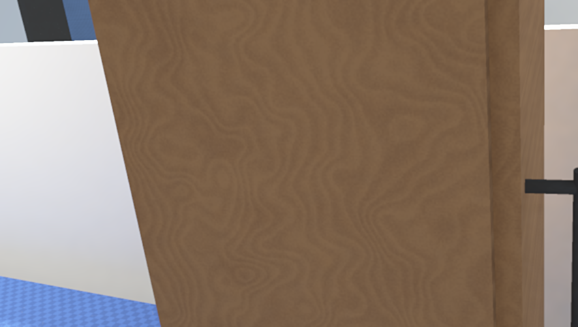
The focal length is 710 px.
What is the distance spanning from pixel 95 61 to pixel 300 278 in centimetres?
76.5

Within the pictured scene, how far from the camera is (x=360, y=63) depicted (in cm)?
35.6

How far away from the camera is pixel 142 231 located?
1.472ft

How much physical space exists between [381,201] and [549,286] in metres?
0.59

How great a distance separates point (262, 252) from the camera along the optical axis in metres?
0.42

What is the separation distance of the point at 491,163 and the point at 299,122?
4.03 inches

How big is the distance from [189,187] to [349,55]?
0.430 ft

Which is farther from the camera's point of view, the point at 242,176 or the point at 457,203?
the point at 242,176

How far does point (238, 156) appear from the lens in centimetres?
40.2

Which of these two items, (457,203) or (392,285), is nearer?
(457,203)

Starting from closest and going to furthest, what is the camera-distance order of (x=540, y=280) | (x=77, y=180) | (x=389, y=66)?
(x=389, y=66)
(x=540, y=280)
(x=77, y=180)

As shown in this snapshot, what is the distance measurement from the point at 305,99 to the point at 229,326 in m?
0.17

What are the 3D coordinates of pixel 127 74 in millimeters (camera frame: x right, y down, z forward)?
(-93, -51, 408)

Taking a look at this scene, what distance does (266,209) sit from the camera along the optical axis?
0.41 metres

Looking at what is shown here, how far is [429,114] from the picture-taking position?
13.90 inches

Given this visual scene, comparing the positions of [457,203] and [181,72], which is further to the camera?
[181,72]

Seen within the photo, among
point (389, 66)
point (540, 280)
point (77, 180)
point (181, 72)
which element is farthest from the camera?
point (77, 180)

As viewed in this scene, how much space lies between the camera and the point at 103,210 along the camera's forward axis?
1.20 metres

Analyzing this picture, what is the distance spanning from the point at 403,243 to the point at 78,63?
840mm

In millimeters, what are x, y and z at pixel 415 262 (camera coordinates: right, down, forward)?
(69, 54, 387)

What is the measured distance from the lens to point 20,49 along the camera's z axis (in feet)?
3.76

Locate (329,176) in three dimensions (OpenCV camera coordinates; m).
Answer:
(0.022, 0.007, 0.386)

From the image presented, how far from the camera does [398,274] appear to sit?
0.39 meters
